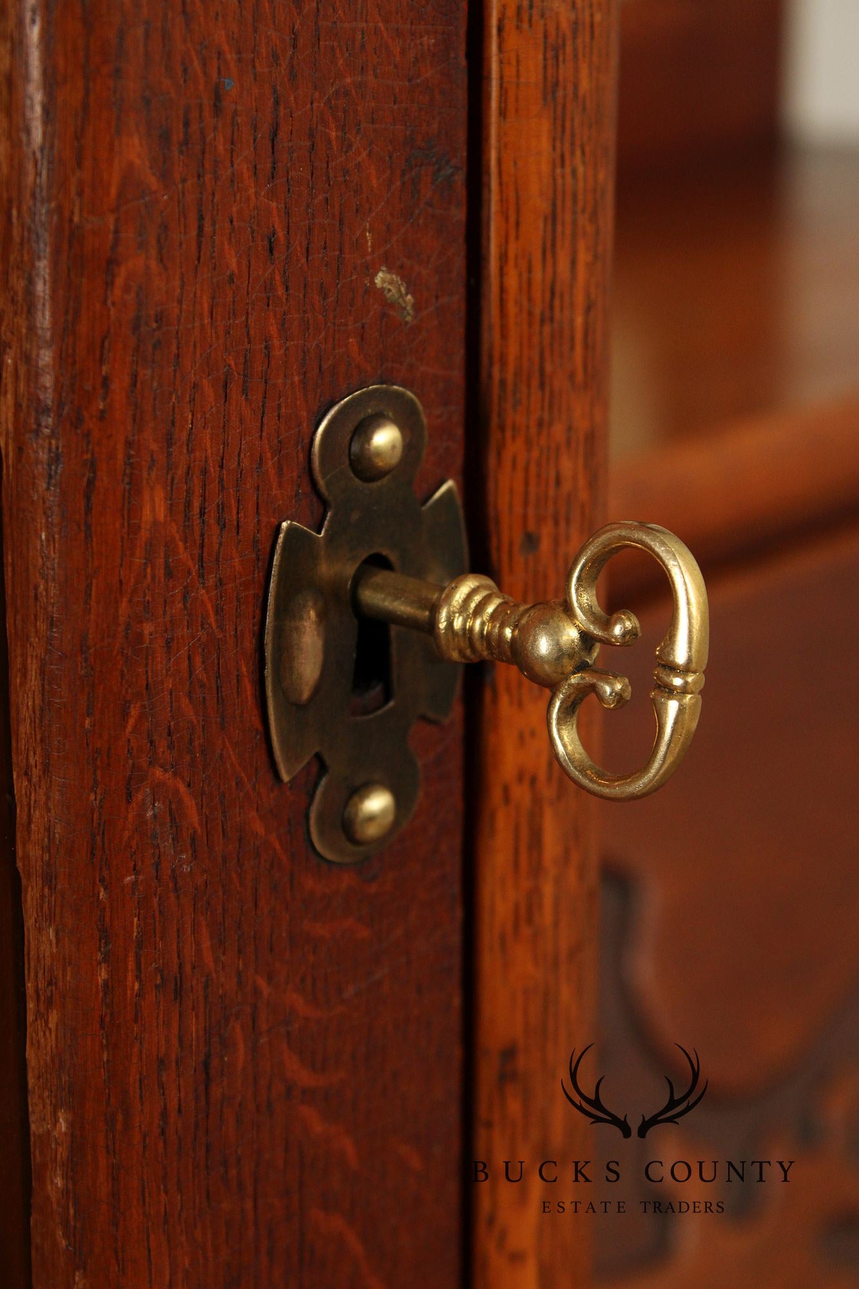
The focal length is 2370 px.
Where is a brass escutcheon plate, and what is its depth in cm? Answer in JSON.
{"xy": [334, 625], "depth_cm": 29.0}
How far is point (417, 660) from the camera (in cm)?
30.3
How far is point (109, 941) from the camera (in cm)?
27.8
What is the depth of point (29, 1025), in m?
0.283
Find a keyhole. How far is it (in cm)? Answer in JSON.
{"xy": [372, 661], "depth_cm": 30.2}
